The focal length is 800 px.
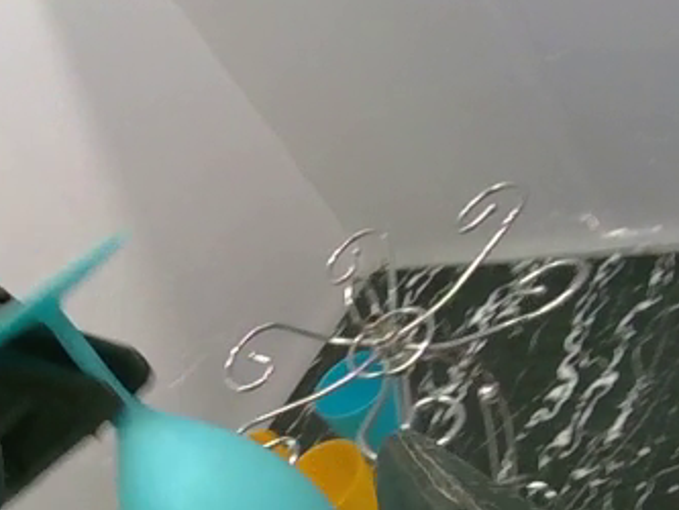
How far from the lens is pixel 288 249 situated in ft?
3.768

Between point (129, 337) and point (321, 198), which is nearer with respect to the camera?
point (129, 337)

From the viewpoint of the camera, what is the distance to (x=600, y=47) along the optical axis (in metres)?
0.825

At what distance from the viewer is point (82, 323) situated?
3.048 feet

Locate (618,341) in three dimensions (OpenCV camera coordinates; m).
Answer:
(0.278, 0.089, 0.843)

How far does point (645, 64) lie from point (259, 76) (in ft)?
1.566

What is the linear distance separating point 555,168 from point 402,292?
0.916ft

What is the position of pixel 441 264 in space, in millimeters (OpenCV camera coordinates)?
(136, 15, 1131)

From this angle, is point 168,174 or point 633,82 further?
point 168,174

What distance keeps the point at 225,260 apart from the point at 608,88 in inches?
19.68

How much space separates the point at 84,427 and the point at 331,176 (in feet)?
2.958

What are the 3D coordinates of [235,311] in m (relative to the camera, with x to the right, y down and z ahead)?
(-0.143, 0.076, 1.085)

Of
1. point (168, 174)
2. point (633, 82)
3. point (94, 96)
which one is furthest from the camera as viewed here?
point (168, 174)

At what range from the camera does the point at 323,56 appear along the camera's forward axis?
100.6 centimetres

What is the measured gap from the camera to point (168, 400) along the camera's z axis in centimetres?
100.3

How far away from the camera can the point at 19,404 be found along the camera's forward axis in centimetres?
27.1

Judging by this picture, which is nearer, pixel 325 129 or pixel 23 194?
pixel 23 194

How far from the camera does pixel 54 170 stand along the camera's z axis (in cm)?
91.8

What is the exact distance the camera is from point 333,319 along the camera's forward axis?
3.925ft

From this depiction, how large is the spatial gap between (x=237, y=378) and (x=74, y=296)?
0.851ft

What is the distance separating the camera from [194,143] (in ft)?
3.455

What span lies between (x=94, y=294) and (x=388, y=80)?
429 millimetres

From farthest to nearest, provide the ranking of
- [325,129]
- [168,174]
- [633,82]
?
[325,129], [168,174], [633,82]
